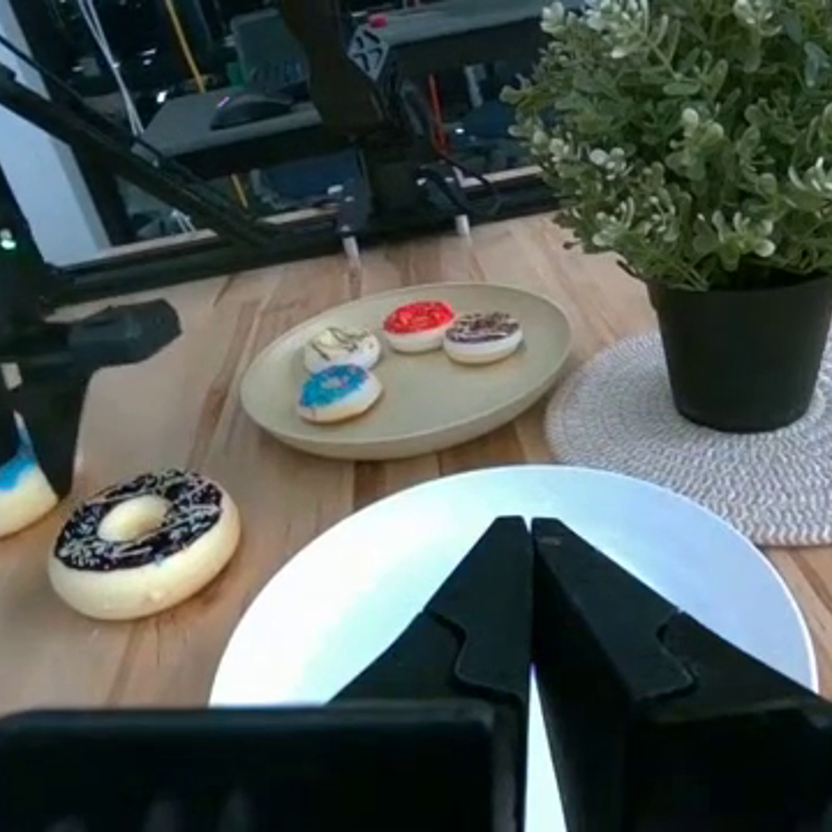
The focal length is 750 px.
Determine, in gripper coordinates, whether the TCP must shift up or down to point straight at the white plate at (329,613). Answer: down
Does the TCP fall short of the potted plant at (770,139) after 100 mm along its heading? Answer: Yes
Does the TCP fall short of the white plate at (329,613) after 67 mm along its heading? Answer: Yes
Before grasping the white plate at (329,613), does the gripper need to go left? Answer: Yes
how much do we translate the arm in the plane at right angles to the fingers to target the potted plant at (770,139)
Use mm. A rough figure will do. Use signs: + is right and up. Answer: +95, +55
